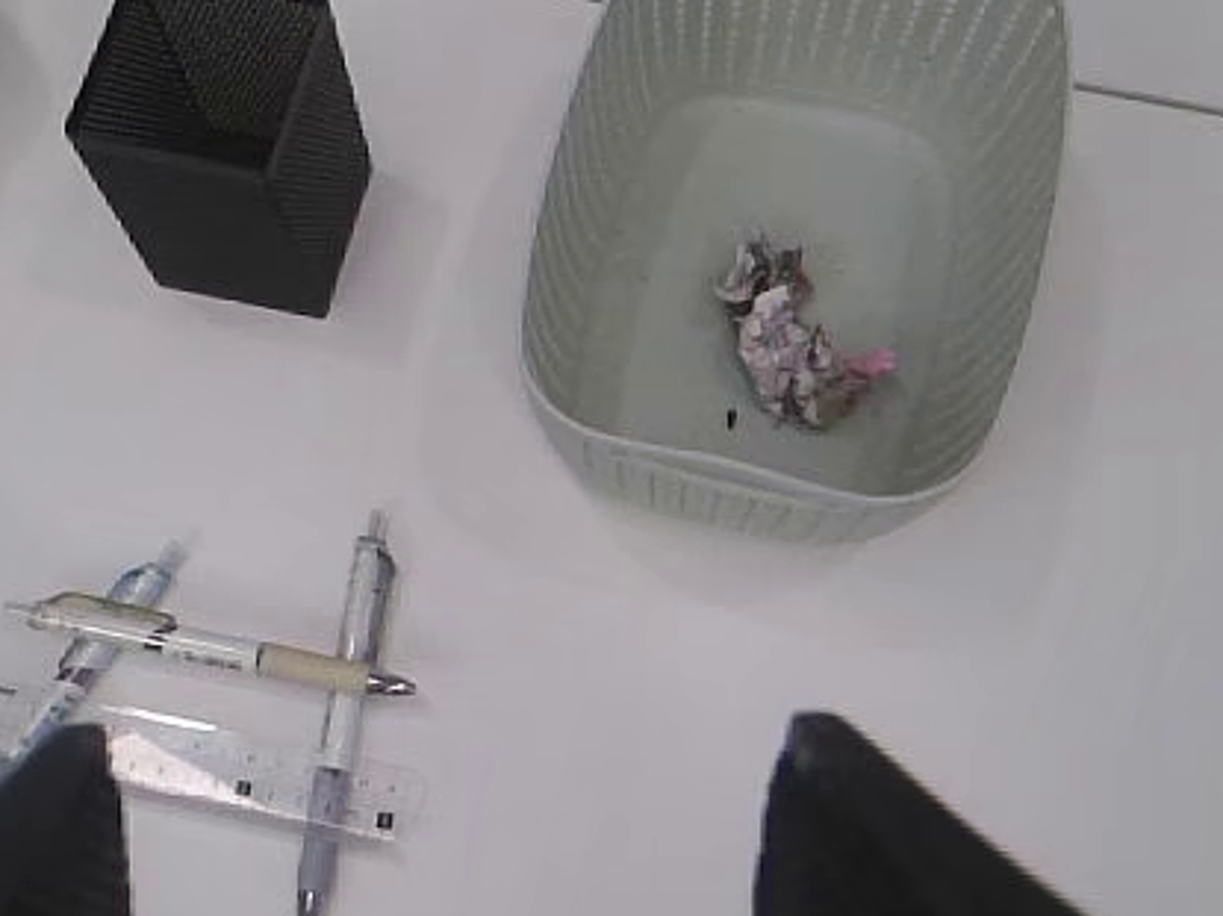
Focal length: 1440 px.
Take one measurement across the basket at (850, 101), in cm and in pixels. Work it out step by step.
Physical size ≈ 16.0 cm
Opposite edges: (557, 153), (1039, 269)
Size in pixels = sqrt((1039 - 557)^2 + (269 - 153)^2) = 496 px
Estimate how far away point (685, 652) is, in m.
0.506
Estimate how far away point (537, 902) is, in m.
0.481
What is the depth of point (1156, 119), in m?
0.563
